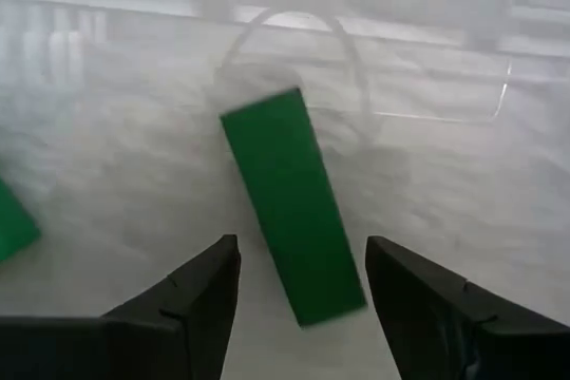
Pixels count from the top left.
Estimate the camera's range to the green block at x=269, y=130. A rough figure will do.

~0.10 m

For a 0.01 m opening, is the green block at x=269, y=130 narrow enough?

no

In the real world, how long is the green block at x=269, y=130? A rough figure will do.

~0.07 m

